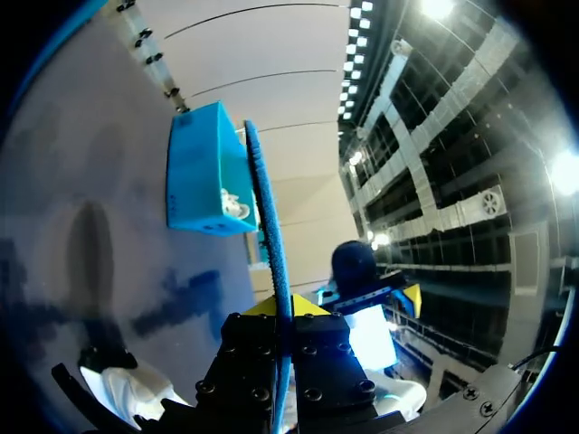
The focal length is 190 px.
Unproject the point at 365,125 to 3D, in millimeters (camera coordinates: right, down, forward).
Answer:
(2898, -3575, 6045)

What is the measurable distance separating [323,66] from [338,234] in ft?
6.657

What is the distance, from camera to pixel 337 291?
0.283m

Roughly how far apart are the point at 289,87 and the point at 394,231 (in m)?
5.635

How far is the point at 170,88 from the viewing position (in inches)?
54.31

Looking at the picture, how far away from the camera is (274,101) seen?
6.112 feet

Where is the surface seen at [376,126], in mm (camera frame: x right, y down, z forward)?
(3086, -3311, 5539)

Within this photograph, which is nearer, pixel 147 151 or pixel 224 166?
pixel 147 151

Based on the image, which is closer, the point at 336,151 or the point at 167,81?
the point at 167,81

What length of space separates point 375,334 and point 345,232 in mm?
1347

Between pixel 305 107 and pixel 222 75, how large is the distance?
1.034 metres

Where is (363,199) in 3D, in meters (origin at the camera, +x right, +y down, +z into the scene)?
(2.940, -0.862, 7.043)

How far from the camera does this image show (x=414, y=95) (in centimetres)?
352.5

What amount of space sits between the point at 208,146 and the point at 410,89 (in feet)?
19.570

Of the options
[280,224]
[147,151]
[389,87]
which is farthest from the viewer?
[389,87]

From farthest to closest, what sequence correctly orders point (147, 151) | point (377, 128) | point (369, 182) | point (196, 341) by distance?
1. point (369, 182)
2. point (377, 128)
3. point (196, 341)
4. point (147, 151)

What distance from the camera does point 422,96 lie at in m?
3.318

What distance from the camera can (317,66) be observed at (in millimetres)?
1450

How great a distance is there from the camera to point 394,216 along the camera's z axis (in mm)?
5727

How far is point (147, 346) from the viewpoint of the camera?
19.8cm

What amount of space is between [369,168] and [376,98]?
8.798 ft

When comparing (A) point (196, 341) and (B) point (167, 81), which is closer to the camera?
(A) point (196, 341)

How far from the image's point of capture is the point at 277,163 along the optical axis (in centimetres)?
264.8
